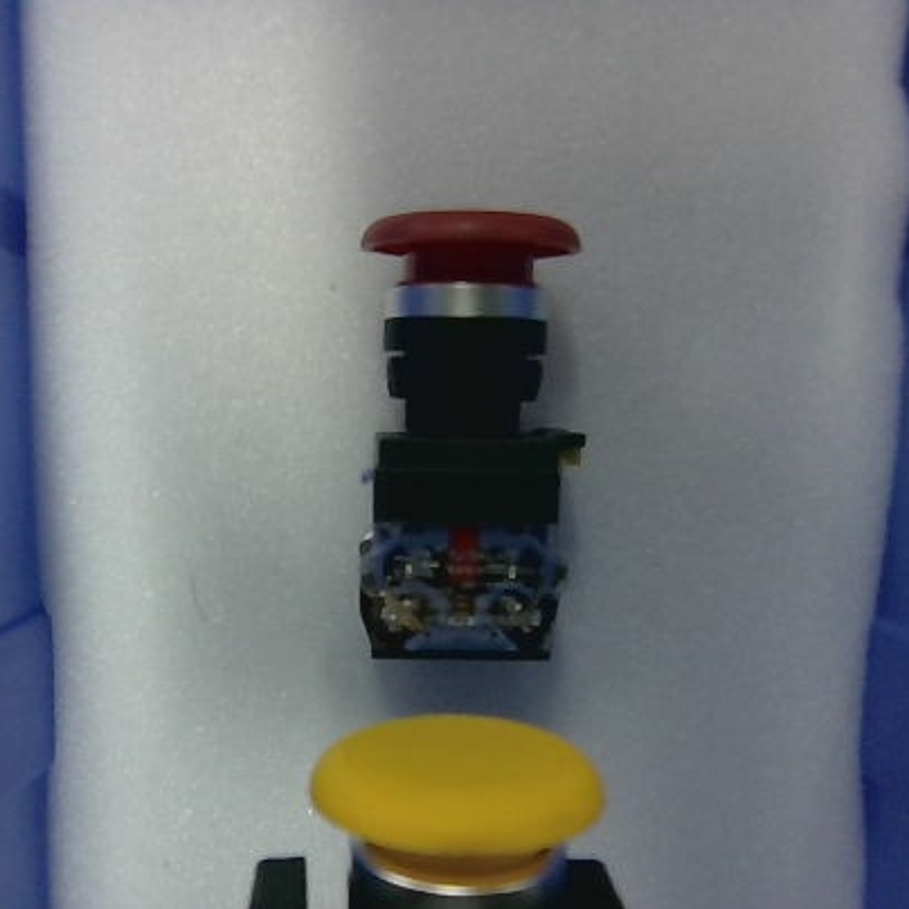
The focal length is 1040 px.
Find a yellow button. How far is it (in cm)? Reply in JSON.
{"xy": [439, 786], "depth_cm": 15.1}
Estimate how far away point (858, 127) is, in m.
0.208
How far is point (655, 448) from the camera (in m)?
0.217
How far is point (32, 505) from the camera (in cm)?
21.9
